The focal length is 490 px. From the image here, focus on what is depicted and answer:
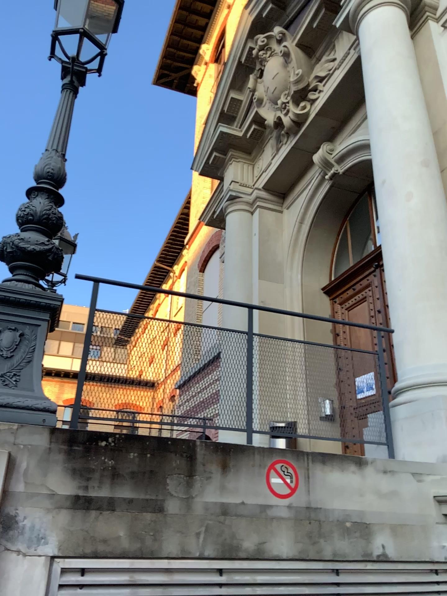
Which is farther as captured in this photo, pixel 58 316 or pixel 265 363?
pixel 265 363

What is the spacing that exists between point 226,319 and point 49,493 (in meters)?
1.58

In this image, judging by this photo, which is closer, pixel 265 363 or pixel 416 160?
pixel 265 363

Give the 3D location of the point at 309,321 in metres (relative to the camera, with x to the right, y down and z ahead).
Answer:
(0.63, 0.21, 3.56)

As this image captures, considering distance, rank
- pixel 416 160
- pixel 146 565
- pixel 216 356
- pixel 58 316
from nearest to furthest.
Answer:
pixel 146 565 < pixel 58 316 < pixel 216 356 < pixel 416 160

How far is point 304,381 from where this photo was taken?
3.41 metres

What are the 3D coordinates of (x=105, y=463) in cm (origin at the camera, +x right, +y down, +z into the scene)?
(-57, 82, 237)

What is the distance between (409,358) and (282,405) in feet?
3.97

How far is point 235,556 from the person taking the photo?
2.44 metres

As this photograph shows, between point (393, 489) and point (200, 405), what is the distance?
1238 millimetres

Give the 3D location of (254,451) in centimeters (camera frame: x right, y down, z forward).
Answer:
(17, 86, 266)

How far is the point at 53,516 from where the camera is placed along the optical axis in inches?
86.8

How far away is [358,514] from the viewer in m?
2.72

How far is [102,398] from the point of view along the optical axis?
9.54 feet

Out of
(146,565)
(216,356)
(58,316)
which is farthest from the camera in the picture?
(216,356)

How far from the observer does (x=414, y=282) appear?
3967 millimetres

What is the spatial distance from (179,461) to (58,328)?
1018 mm

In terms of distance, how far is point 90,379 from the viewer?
9.49ft

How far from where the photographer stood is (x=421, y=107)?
468cm

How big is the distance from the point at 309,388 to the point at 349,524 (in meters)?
0.94

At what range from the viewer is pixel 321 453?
9.45ft

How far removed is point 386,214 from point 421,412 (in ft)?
5.96
